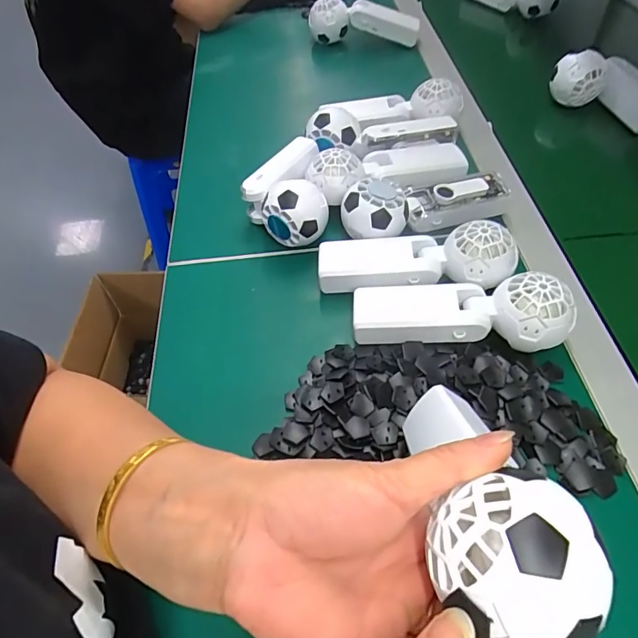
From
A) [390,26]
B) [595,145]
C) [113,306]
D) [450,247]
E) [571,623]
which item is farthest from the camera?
[113,306]

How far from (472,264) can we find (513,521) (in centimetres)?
25.9

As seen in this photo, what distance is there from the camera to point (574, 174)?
61.6cm

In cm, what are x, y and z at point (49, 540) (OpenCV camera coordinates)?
(-11.1, 9.1, 19.0)

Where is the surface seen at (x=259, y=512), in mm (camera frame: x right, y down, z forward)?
(-23, 73, 173)

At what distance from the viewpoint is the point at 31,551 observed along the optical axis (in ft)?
0.58

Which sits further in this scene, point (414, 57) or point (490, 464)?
point (414, 57)

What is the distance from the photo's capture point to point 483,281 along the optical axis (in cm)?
38.7

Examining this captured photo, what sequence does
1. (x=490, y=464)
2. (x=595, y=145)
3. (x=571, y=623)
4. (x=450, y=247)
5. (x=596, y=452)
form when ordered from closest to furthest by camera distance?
(x=571, y=623)
(x=490, y=464)
(x=596, y=452)
(x=450, y=247)
(x=595, y=145)

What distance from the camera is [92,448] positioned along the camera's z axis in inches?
8.85

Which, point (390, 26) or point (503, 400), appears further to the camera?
point (390, 26)

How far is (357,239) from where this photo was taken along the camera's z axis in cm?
42.2

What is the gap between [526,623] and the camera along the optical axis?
15.0cm

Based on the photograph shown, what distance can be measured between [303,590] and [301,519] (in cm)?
2.5

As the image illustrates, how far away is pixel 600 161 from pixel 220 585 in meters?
0.67

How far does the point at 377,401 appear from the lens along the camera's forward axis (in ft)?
1.13

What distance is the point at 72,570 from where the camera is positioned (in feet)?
0.65

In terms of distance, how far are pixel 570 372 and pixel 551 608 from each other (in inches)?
10.08

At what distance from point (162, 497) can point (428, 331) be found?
240mm

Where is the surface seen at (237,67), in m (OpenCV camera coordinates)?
(-0.125, -0.387, 0.688)

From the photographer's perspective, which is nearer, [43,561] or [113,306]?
[43,561]

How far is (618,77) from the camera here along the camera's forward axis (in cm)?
55.0

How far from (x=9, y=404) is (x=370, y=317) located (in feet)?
0.81
